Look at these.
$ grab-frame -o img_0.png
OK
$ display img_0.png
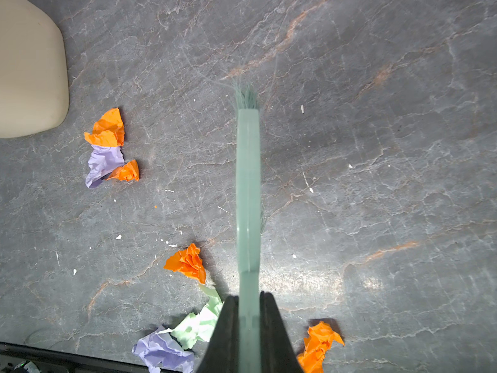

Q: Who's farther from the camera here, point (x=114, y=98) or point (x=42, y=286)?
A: Point (x=42, y=286) is farther.
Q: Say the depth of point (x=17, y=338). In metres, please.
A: Its depth is about 0.407m.
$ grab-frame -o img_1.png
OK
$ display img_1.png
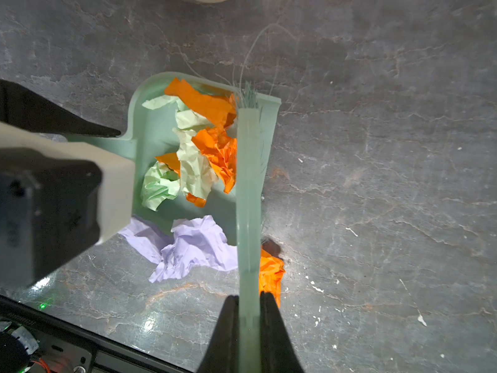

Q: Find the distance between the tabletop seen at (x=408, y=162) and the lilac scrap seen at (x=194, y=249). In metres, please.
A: Best guess: 0.220m.
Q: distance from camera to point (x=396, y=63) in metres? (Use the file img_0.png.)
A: That's 0.217m.
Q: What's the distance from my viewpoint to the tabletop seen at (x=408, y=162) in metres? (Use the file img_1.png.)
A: 0.205m.
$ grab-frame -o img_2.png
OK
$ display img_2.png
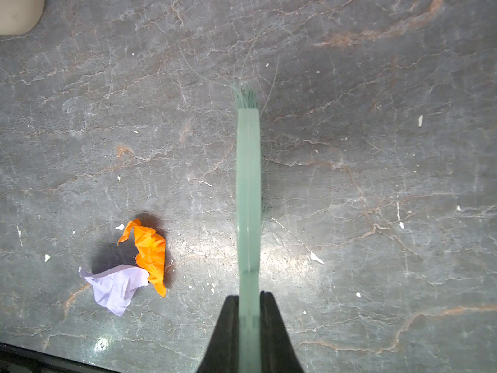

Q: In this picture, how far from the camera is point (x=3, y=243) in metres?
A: Estimated at 0.272m.
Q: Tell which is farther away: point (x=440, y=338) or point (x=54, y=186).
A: Point (x=54, y=186) is the more distant one.
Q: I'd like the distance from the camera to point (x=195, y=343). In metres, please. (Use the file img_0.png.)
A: Looks like 0.296m.
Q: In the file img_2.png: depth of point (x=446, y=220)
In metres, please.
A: It's 0.191m away.
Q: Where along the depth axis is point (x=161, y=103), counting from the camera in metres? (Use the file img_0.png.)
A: It's roughly 0.298m from the lens.
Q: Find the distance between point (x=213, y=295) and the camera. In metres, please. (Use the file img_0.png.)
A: Depth: 0.286m.
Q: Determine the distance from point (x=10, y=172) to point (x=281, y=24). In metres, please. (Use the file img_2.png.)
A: Roughly 0.350m in a straight line.
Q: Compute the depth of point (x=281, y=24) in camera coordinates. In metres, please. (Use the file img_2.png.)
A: The camera is 0.188m from point (x=281, y=24).
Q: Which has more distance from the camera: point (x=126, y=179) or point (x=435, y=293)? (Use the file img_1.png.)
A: Point (x=435, y=293) sits farther back.
